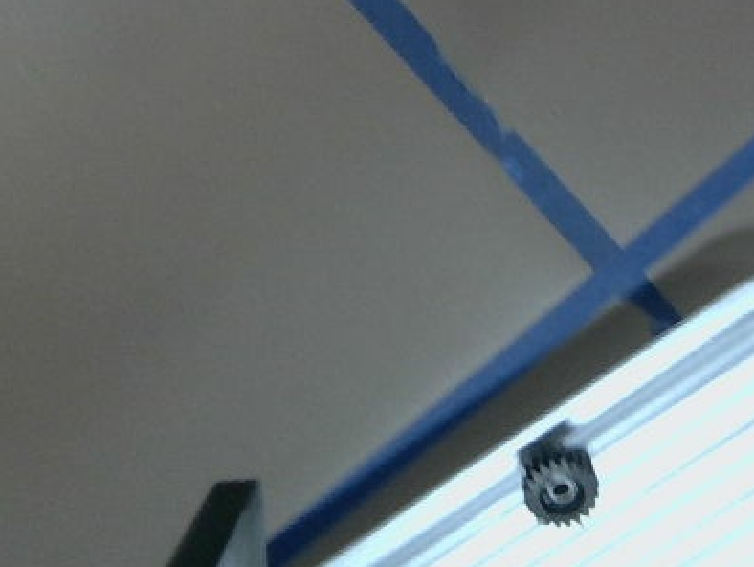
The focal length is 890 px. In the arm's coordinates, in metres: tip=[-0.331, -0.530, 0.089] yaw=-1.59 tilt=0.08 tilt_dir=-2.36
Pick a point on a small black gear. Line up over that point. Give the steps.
Small black gear: pixel (557, 474)
Where the gripper would land: (484, 323)
Gap right in the picture: about 0.019 m
Gap up in the picture: about -0.041 m
Picture right, in the arm's axes = (cos(yaw), sin(yaw)) = (cos(-1.59), sin(-1.59)) = (-0.019, -1.000)
Picture up, in the arm's axes = (-sin(yaw), cos(yaw)) = (1.000, -0.019)
Move = gap right * picture right + gap up * picture up = 0.019 * (-0.019, -1.000) + (-0.041) * (1.000, -0.019) = (-0.041, -0.018) m
New position = tip + move = (-0.331, -0.530) + (-0.041, -0.018) = (-0.372, -0.548) m
Length of the move = sqrt((-0.041)^2 + (-0.018)^2) = 0.045 m
Lined up to begin with (within 0.02 m)? 0.045 >= 0.02, so no
